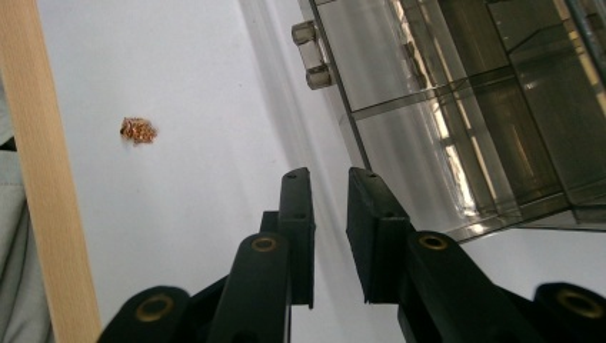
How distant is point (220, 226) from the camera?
0.189 metres

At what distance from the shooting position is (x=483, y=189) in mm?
175

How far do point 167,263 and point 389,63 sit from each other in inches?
7.55

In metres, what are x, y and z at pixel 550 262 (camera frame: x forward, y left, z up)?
(0.198, -0.161, -0.058)

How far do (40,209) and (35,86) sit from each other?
0.279 ft

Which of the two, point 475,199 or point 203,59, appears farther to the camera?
point 203,59

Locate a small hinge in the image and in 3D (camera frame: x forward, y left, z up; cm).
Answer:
(310,55), at (15.8, -0.5, 6.0)

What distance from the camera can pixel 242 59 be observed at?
0.205m

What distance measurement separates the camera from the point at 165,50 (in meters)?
0.202

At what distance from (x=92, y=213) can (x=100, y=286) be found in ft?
0.141

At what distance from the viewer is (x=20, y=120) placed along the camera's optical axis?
208 mm

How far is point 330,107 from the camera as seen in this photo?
20.4 centimetres

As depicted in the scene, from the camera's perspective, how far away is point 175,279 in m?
0.183

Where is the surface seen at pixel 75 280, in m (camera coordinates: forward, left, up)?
(0.196, 0.144, -0.069)

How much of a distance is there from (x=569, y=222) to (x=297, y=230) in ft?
0.425

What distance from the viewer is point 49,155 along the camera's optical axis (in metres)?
0.206
